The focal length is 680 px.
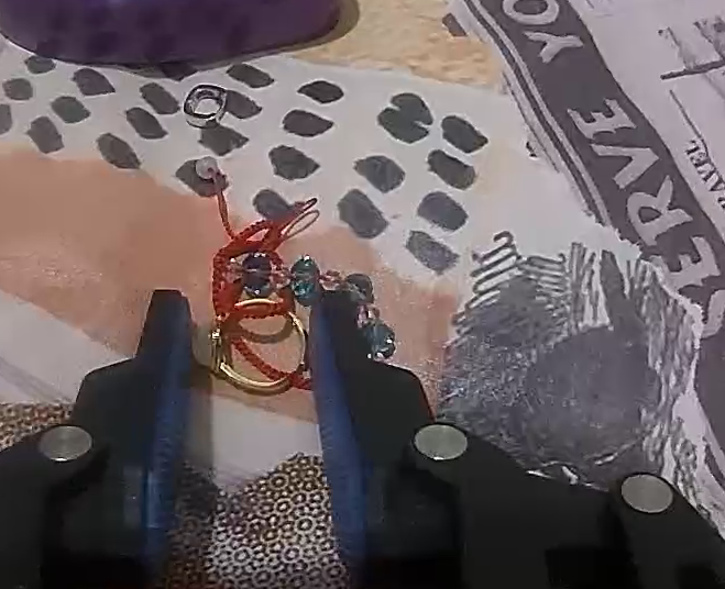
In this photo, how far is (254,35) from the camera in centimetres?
15.6

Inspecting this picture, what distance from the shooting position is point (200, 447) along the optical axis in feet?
0.359

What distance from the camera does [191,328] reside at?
12.2 cm

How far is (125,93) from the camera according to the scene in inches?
5.93

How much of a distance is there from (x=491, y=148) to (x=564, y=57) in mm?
38

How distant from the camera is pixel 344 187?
14.2 cm

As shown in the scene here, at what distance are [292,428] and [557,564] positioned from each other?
2.17 inches

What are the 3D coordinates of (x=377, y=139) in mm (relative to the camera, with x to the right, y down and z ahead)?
(4, -34, 147)

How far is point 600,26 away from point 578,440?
11.2cm

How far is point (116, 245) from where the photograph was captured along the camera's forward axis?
0.420ft

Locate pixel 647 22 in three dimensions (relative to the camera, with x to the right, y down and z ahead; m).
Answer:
(0.084, -0.071, 0.170)

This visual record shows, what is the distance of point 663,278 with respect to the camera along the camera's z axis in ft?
0.438

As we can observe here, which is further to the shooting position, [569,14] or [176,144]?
[569,14]

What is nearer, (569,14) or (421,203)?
(421,203)

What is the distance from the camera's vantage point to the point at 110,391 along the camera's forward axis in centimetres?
8.8

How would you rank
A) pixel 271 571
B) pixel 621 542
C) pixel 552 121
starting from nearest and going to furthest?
pixel 621 542 < pixel 271 571 < pixel 552 121

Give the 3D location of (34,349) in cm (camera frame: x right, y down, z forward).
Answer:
(-5.8, 1.2, 11.2)

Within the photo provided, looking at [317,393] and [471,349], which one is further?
[471,349]

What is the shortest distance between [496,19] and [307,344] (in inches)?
4.01

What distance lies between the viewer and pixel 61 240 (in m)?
0.126

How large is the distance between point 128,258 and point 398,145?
0.063 meters

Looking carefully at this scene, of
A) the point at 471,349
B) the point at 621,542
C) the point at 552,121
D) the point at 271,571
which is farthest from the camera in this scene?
the point at 552,121
